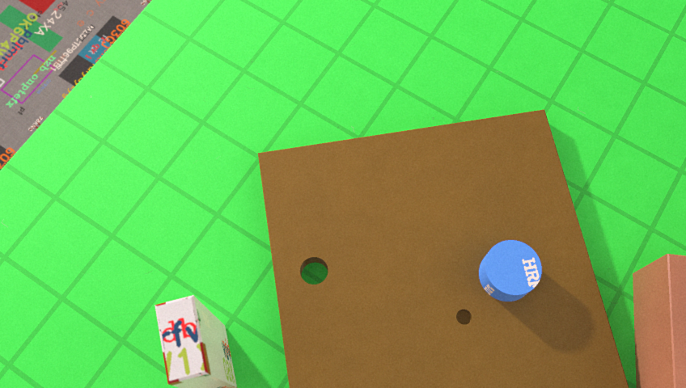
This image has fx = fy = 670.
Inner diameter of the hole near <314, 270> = 1.2 cm
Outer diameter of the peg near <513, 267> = 2.3 cm
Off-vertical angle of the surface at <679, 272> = 90°
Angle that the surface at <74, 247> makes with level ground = 0°
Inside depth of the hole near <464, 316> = 0.3 cm
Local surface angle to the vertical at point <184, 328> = 90°
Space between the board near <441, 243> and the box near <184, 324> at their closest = 2.1 cm
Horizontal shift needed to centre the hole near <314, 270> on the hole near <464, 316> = 6.5 cm
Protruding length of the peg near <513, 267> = 1.3 cm
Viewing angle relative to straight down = 20°
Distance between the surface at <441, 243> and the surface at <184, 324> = 11.6 cm
